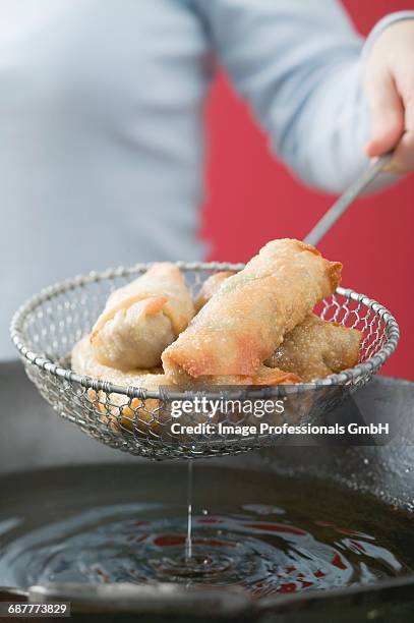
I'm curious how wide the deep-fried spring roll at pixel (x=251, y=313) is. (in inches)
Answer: 1.6
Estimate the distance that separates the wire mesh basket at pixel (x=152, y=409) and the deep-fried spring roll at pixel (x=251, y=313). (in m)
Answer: 0.067
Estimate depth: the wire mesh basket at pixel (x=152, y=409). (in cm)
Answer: 67.0
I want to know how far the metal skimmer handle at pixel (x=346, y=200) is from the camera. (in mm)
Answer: 784
